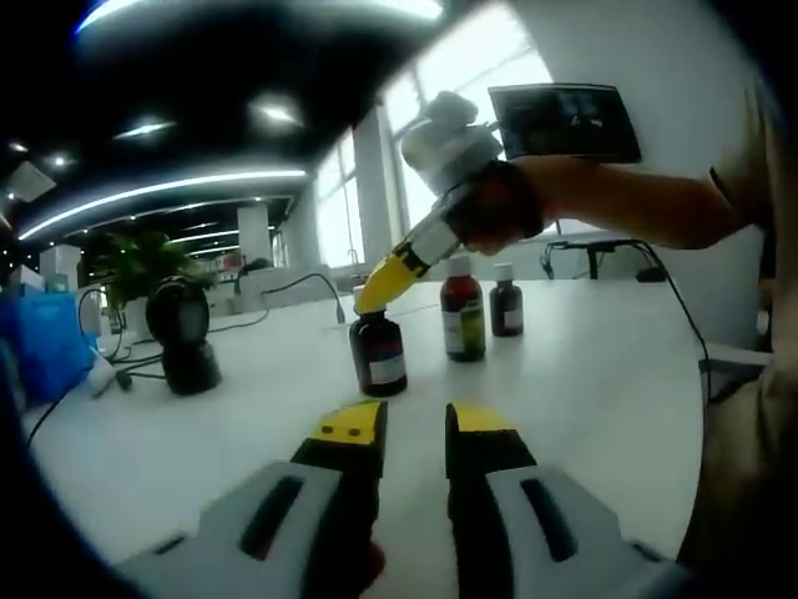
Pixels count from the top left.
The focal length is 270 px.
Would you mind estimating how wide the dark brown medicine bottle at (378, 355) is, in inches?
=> roughly 1.7 inches
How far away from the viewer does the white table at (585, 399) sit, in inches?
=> The camera is 6.2 inches from the white table at (585, 399).
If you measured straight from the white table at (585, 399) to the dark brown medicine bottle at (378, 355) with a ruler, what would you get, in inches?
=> Around 6.8 inches, point to point.
